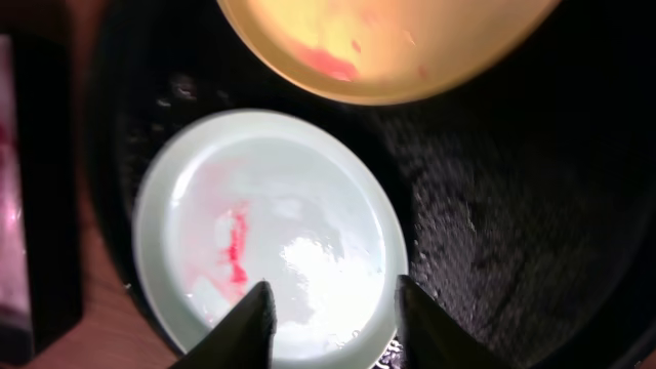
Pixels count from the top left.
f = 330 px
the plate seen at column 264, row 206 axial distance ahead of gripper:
4.7 inches
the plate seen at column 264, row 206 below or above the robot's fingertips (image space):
above
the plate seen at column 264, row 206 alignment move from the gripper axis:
1.6 inches left, 1.3 inches down
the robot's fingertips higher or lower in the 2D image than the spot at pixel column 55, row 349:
higher
